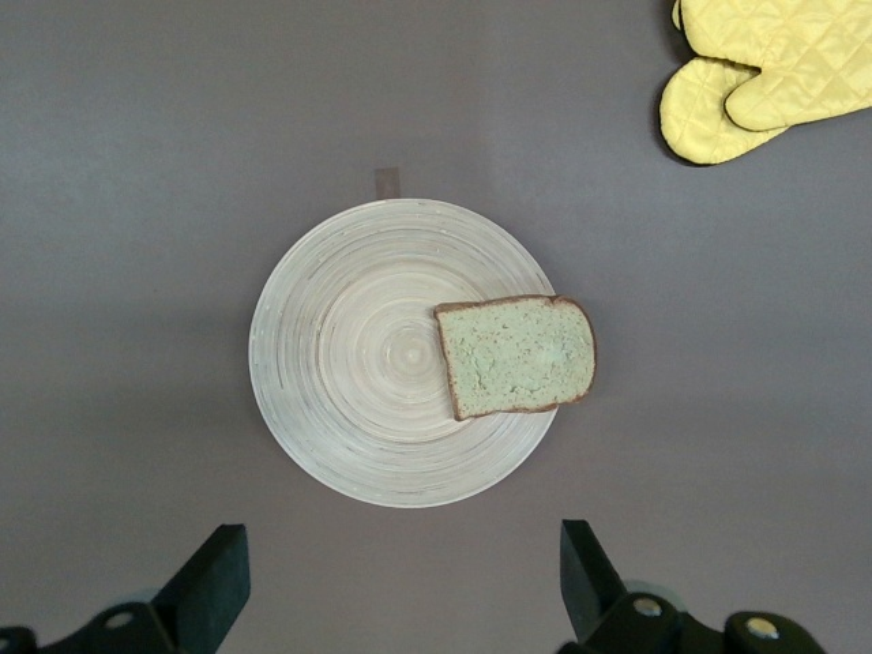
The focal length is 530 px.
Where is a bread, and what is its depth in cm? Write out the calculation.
Position in the image: (519, 353)
Edge pixels: (446, 362), (595, 346)
Apparent size = sqrt((595 - 446)^2 + (362 - 346)^2) = 150 px
Physical size: about 14.0 cm
Depth = focal length * physical size / apparent size = 530 * 14.0 / 150 = 49.5 cm
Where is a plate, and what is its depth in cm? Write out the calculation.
Position in the image: (346, 364)
Edge pixels: (398, 199), (405, 506)
Apparent size = sqrt((405 - 398)^2 + (506 - 199)^2) = 307 px
Physical size: about 29.8 cm
Depth = focal length * physical size / apparent size = 530 * 29.8 / 307 = 51.4 cm
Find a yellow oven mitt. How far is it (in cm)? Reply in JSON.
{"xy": [810, 47], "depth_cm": 47.8}
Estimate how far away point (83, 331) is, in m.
0.521
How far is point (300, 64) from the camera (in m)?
0.490
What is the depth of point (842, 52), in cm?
47.9
